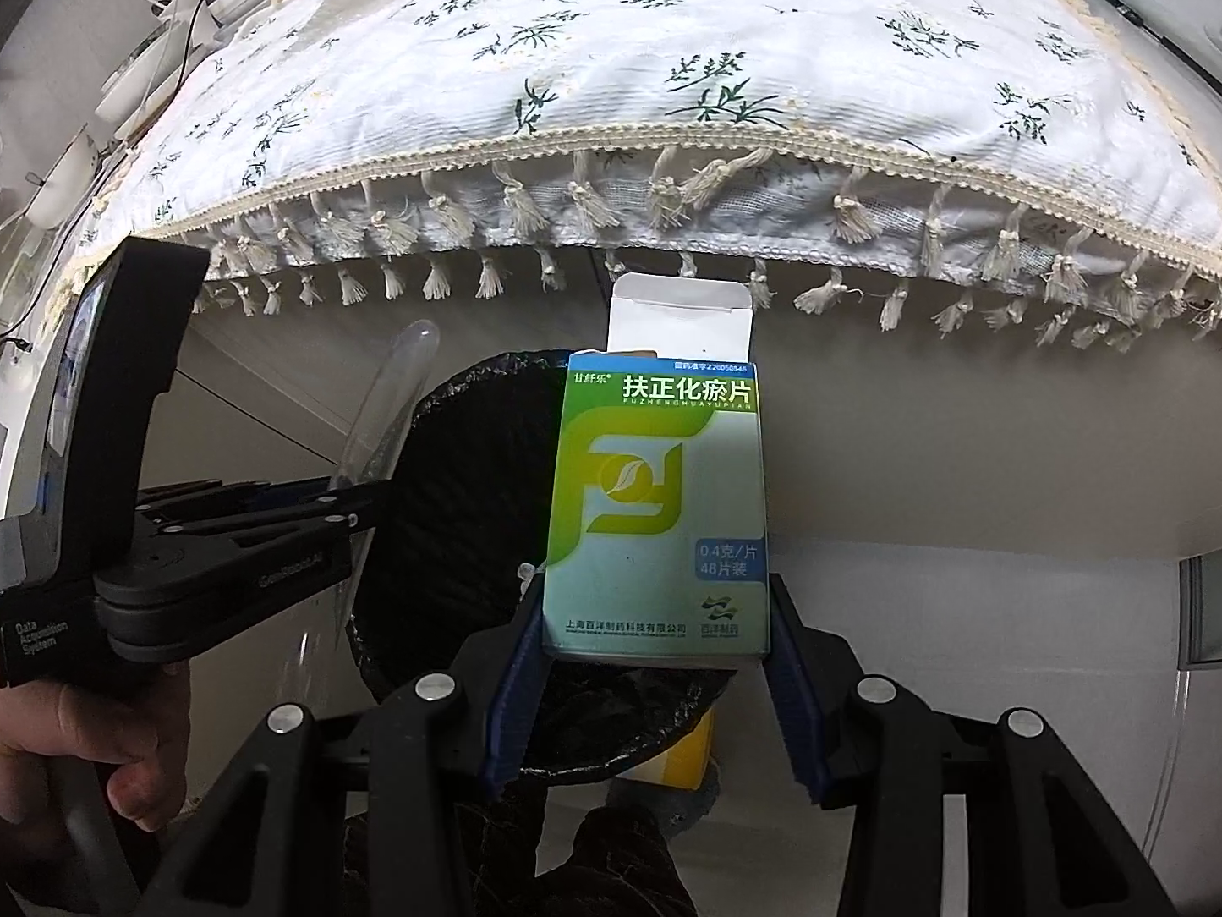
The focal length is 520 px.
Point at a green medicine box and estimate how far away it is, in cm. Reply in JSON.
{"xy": [658, 502], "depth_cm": 11.4}
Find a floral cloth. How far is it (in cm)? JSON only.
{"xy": [649, 79], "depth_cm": 12.9}
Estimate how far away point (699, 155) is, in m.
0.146
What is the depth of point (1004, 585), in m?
0.825
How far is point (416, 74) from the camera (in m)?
0.150
